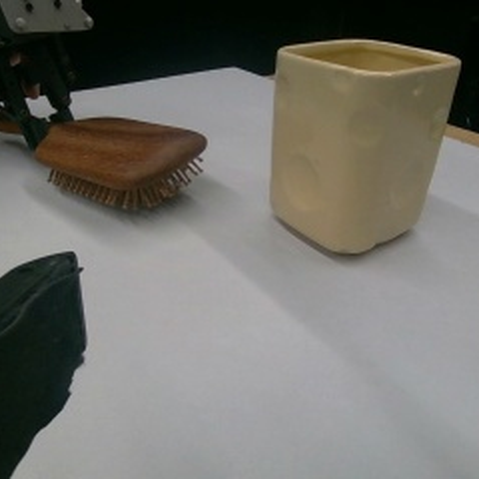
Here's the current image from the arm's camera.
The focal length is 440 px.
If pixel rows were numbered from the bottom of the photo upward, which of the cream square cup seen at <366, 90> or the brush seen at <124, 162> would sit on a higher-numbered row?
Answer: the cream square cup
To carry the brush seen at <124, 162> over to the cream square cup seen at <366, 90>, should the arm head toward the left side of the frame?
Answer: no
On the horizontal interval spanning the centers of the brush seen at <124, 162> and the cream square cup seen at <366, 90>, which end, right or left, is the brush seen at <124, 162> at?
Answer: left
